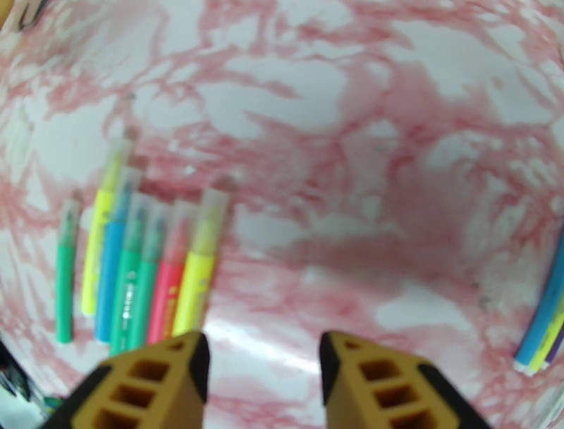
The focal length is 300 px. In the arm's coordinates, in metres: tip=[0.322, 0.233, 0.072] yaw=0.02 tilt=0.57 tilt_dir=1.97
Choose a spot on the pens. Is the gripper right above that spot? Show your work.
Pens: at (141, 275)
Spot straight below the gripper: (299, 299)
Offset right in the image ≈ -0.092 m
Offset up in the image ≈ 0.010 m
Image right, in the arm's axes = (cos(yaw), sin(yaw)) = (cos(0.02), sin(0.02)) = (1.000, 0.020)
Image up, in the arm's axes = (-sin(yaw), cos(yaw)) = (-0.020, 1.000)
Move = offset right × image right + offset up × image up = -0.092 × (1.000, 0.020) + 0.010 × (-0.020, 1.000) = (-0.092, 0.008) m
Goal = tip + move = (0.322, 0.233) + (-0.092, 0.008) = (0.230, 0.241) m
Distance to move = √((-0.092)² + 0.008²) = 0.092 m
Lined up (within 0.02 m)? 0.092 ≥ 0.02, so no
